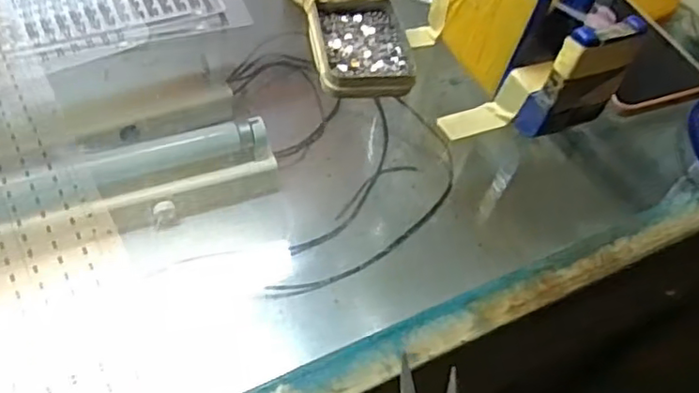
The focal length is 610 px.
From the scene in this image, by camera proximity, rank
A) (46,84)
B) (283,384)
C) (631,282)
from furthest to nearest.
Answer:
(631,282)
(46,84)
(283,384)

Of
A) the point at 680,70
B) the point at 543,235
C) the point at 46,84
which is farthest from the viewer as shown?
the point at 543,235

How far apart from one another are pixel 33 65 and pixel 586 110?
34.9cm

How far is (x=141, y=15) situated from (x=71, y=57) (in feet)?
0.204

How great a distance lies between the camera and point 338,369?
0.292 metres

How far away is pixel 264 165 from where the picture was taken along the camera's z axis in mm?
527

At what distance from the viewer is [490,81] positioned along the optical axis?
0.409m

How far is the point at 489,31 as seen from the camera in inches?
15.73

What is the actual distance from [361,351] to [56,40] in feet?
0.949

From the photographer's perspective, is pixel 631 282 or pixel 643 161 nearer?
pixel 643 161

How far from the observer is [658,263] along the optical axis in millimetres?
917

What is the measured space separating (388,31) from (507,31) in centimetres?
8.9

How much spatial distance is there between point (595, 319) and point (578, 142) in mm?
485

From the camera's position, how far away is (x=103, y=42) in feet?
1.308

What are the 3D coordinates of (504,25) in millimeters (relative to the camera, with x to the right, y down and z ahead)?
(93, -104, 386)

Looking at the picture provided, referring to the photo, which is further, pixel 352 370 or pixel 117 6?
pixel 117 6

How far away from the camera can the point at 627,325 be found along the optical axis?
3.234 ft

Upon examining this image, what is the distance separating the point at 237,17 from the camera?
0.439 m

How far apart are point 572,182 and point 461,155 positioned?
0.114 m

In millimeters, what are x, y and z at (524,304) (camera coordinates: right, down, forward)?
(89, 56, 333)

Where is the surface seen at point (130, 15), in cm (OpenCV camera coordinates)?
(-15.7, -13.0, 42.2)

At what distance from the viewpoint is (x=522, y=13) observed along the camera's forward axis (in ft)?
1.215

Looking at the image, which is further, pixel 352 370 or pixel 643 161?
pixel 643 161
